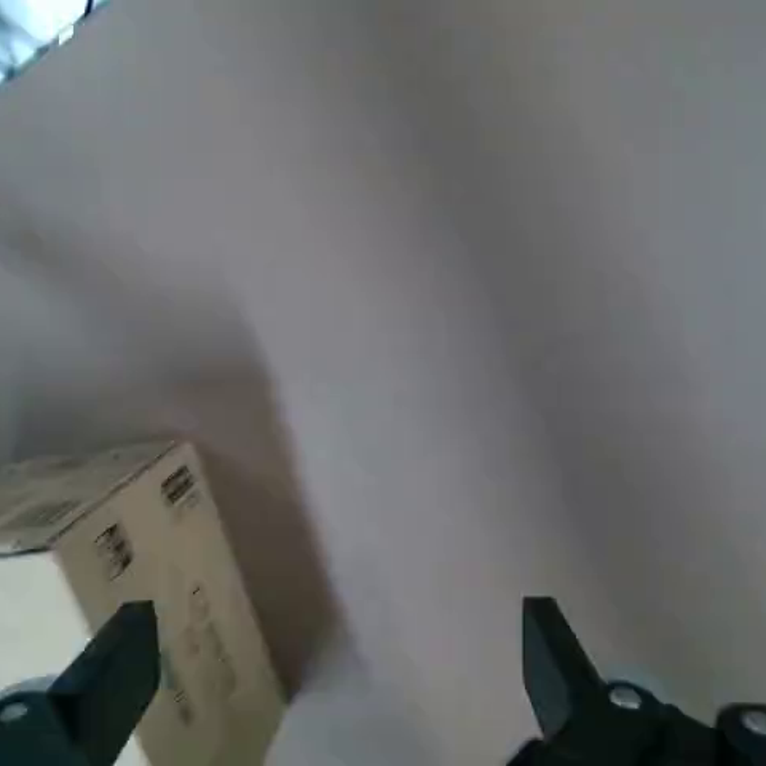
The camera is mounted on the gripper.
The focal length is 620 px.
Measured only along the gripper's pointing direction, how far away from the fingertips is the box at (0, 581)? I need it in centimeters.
28.8 cm.
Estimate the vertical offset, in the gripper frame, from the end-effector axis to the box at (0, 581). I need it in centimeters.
Down: 12.6 cm.
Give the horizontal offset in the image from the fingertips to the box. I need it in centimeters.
Left: 27.6 cm.
